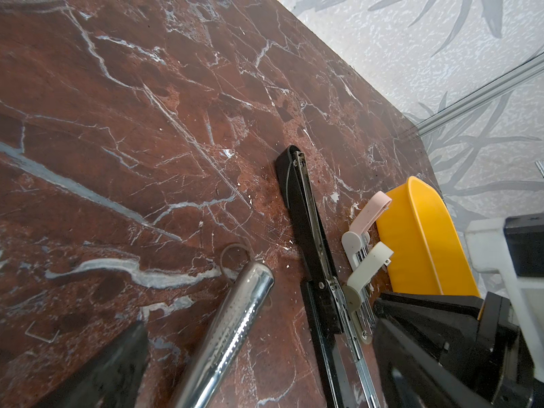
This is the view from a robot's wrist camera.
Nudging the cream mini stapler at 371,263 sideways with fingers on its right side in the camera's view: away from the gripper or toward the gripper?
toward the gripper

Hit the cream mini stapler at 371,263 sideways toward the farthest side edge of the frame. Which way is that, right or left?
left

